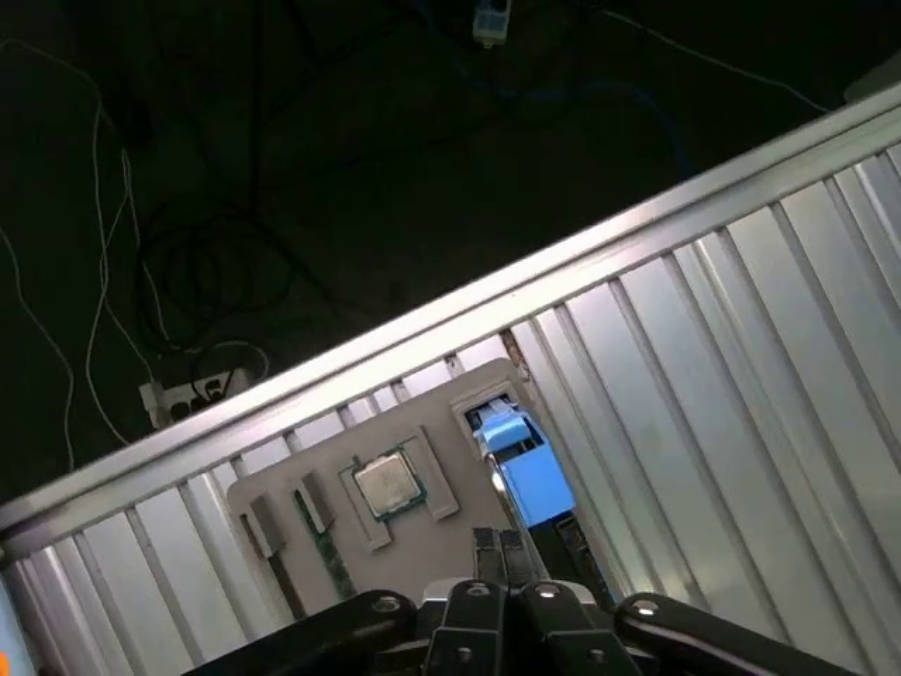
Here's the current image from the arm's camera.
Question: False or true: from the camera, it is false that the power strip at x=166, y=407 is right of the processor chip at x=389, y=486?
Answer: true

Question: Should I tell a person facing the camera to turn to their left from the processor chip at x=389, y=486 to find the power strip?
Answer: no

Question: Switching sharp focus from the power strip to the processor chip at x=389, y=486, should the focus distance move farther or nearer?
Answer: nearer

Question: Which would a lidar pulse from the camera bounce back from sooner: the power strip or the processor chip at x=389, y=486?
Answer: the processor chip

